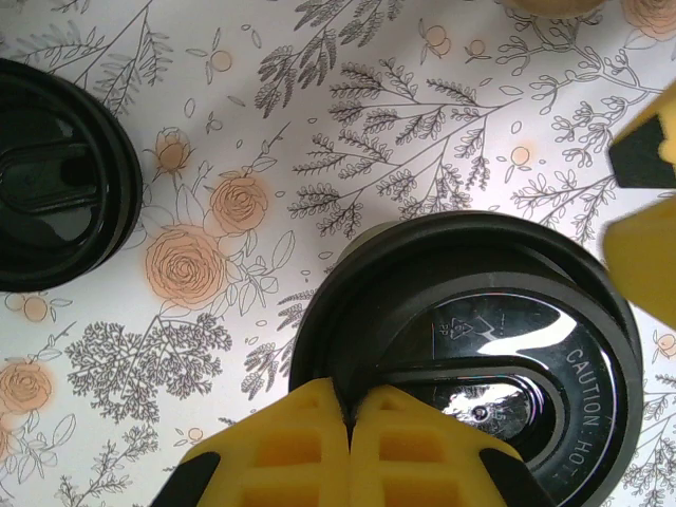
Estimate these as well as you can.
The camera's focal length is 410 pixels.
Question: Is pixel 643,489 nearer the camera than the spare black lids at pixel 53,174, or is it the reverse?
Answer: spare black lids at pixel 53,174

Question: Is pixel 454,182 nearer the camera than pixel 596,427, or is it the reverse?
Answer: pixel 596,427

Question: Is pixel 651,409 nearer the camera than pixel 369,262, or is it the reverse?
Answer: pixel 369,262

